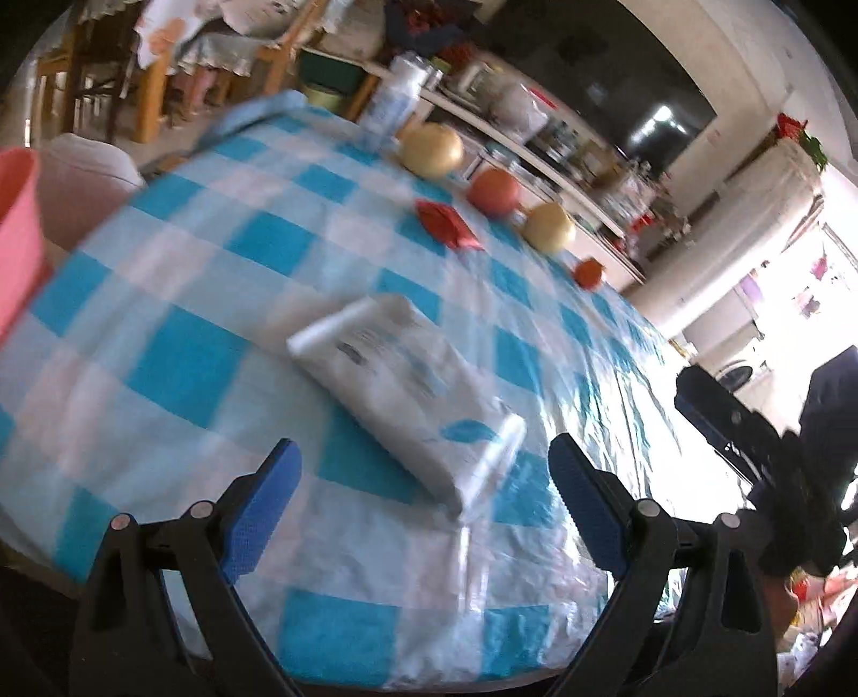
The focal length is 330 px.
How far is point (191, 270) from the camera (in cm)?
16.3
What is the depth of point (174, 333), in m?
0.140
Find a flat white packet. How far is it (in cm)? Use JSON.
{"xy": [408, 386], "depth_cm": 17.9}
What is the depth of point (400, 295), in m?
0.228
